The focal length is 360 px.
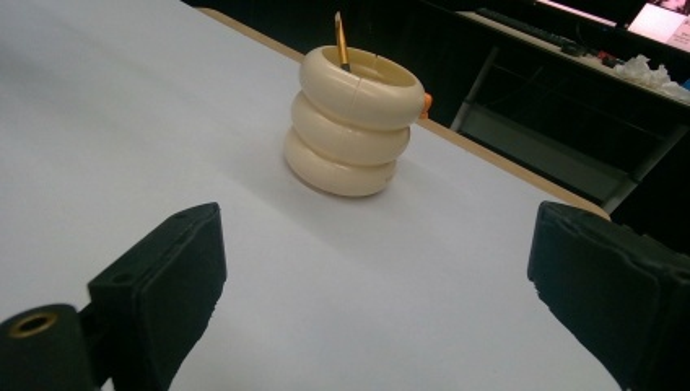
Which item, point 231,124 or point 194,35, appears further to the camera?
point 194,35

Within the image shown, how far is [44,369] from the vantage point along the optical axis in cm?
4.6

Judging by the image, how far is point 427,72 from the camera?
170.0 cm

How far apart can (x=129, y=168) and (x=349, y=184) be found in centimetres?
16.3

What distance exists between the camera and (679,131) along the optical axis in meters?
1.321

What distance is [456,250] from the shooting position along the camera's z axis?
0.954 feet

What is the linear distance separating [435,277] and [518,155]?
5.531 ft

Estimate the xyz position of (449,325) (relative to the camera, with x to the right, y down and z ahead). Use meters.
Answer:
(0.068, 0.084, 0.227)

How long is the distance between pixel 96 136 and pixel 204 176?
3.59 inches

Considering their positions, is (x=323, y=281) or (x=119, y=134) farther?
(x=119, y=134)

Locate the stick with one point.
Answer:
(340, 39)

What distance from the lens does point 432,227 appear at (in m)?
0.307

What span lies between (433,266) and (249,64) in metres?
0.370

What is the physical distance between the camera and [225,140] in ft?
1.043

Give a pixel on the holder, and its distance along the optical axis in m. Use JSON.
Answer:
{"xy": [355, 121], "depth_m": 0.254}

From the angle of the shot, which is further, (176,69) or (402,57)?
(402,57)

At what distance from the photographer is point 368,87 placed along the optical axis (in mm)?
245

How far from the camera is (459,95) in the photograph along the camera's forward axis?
5.505 ft

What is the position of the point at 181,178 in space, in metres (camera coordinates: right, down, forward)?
(-0.121, -0.012, 0.263)
